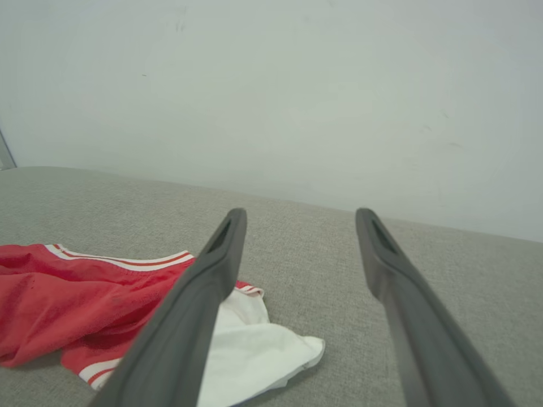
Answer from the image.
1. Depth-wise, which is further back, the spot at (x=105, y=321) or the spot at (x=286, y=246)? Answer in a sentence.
The spot at (x=286, y=246) is deeper.
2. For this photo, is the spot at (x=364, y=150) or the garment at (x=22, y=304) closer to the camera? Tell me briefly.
Should be the garment at (x=22, y=304).
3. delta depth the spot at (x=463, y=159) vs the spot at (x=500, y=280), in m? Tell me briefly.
by 0.211 metres
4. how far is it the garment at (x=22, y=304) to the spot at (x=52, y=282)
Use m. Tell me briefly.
Around 0.023 metres.
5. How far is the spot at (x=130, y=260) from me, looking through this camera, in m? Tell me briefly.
0.304 metres or so.
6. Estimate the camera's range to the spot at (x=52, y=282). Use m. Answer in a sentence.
The depth is 0.227 metres.
